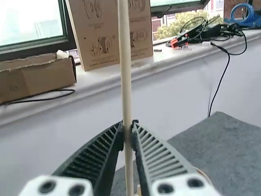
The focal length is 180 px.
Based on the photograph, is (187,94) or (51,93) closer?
(51,93)

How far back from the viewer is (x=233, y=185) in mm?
400

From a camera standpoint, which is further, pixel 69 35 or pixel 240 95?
pixel 240 95

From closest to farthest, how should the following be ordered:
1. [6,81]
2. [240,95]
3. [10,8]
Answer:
[6,81] < [10,8] < [240,95]

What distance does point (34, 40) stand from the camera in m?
0.617

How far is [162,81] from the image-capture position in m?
0.487

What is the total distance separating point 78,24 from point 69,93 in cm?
15.1

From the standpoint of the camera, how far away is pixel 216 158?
47.8cm

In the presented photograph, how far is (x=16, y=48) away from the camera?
1.934ft

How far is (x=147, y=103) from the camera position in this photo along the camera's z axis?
0.484 meters

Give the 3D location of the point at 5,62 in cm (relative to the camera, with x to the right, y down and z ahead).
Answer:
(-25.4, -7.1, 37.6)

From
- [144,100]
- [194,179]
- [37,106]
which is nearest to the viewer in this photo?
[194,179]

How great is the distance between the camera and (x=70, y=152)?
405 mm

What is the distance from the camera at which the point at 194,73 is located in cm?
54.2

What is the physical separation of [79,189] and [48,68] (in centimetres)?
26.5

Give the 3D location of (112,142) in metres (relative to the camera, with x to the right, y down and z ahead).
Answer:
(-0.011, 0.026, 0.109)

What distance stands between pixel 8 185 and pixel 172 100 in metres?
0.431

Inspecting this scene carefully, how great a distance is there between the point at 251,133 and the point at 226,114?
12.4 centimetres

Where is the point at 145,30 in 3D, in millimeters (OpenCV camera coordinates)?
(34, -161, 441)

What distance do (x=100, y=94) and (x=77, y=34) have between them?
0.431 feet

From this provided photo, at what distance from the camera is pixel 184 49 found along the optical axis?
506mm

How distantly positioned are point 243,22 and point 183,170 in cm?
77.3

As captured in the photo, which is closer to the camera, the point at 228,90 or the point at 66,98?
the point at 66,98
